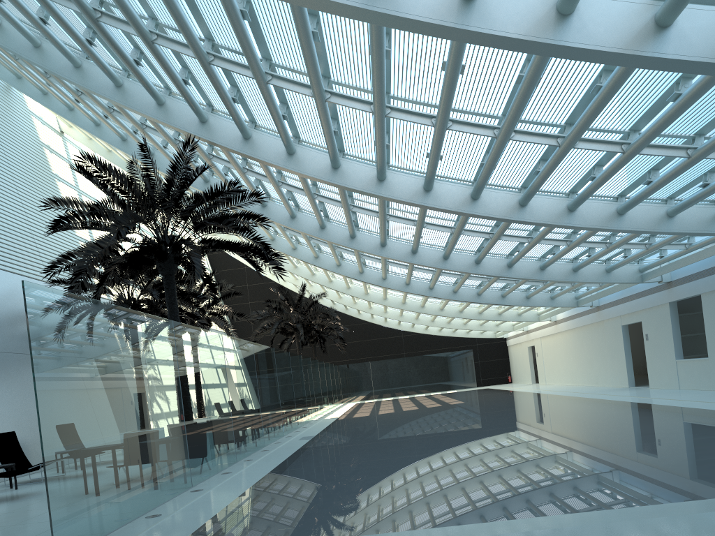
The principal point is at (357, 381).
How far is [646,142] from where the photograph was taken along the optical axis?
8.55 m

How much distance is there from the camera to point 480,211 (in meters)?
12.1

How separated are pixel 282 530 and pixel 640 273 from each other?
15611 millimetres

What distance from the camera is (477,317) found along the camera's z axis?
3022cm

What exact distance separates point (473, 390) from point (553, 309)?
1196cm

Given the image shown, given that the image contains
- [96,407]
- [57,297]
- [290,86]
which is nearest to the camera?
[57,297]

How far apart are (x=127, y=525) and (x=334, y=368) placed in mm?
31642

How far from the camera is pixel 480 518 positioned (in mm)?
5645

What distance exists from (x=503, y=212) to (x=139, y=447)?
27.2 ft

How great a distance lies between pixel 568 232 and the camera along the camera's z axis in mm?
15090

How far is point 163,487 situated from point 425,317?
29263 mm

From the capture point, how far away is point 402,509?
6.40m

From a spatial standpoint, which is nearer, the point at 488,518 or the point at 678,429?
the point at 488,518

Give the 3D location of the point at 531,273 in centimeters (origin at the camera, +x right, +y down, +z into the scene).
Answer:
(517, -321, 1808)

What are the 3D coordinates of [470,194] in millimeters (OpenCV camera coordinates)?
(2248, -3726, 12134)

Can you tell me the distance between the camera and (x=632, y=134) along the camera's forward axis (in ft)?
29.8

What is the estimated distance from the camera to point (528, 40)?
6.01 meters

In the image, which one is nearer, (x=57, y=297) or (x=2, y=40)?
(x=57, y=297)

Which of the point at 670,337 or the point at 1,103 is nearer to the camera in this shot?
the point at 670,337

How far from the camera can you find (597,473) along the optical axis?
7108 millimetres

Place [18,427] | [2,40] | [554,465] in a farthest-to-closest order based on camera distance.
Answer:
[18,427], [2,40], [554,465]

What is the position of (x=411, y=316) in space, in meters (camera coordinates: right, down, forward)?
(3.24, -3.88, 36.43)

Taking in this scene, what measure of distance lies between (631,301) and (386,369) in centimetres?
2235
